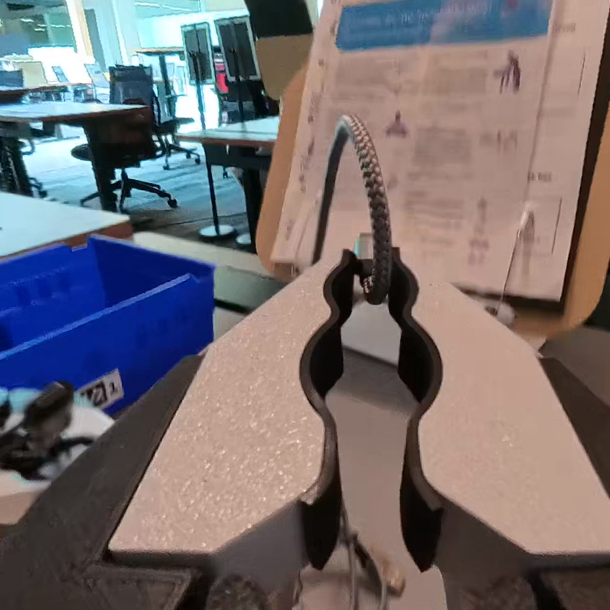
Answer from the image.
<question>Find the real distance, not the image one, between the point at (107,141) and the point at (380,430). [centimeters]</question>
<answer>375.9 cm.</answer>
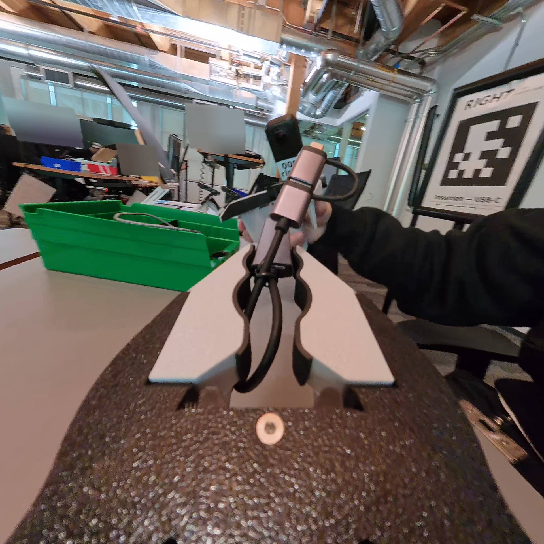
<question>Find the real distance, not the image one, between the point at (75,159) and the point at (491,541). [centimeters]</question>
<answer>434.1 cm.</answer>
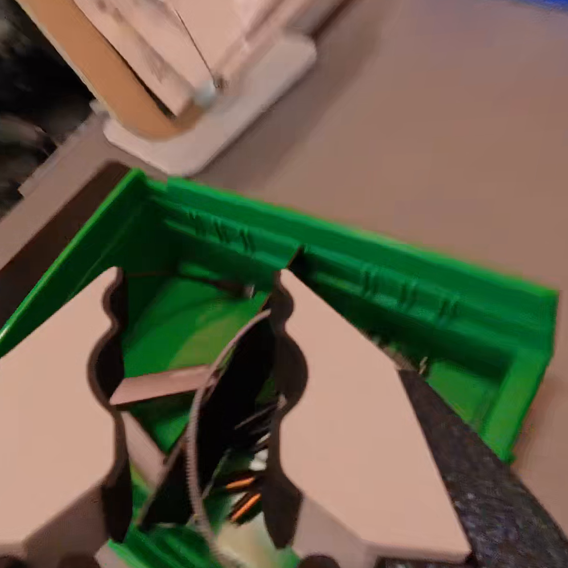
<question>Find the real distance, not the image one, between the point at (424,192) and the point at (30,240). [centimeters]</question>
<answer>39.6 cm.</answer>
